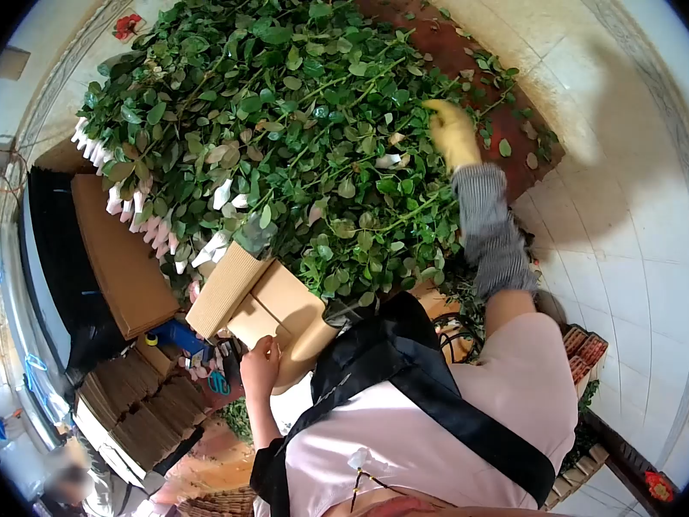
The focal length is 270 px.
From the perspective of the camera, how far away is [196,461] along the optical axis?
1670 millimetres

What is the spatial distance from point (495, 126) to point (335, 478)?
80.2 centimetres

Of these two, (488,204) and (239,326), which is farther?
(239,326)

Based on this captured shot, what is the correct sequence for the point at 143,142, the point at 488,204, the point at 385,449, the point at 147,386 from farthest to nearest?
1. the point at 147,386
2. the point at 143,142
3. the point at 488,204
4. the point at 385,449

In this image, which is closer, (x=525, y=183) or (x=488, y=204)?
(x=488, y=204)

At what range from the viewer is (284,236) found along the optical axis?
0.602 m

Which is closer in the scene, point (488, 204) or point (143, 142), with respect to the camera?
point (488, 204)

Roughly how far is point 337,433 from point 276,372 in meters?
0.268

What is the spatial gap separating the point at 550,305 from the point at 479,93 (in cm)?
137.0

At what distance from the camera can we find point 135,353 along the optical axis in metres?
0.611

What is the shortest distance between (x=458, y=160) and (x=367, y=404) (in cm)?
37.6

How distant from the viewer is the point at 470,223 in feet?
1.307

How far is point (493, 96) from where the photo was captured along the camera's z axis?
1.835 feet

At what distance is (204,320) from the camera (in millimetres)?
484

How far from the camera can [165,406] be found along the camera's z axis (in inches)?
21.53

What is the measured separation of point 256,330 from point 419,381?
0.435 m

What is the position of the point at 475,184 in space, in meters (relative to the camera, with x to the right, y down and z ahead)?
(0.210, -0.119, 0.377)

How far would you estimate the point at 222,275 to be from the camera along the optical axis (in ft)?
1.548

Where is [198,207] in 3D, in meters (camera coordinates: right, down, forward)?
(-0.343, -0.119, 0.546)

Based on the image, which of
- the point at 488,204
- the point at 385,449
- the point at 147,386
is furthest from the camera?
the point at 147,386

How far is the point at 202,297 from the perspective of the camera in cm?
47.6

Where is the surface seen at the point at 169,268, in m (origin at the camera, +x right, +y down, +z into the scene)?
(-0.514, 0.030, 0.654)

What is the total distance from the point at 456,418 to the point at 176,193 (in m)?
0.671
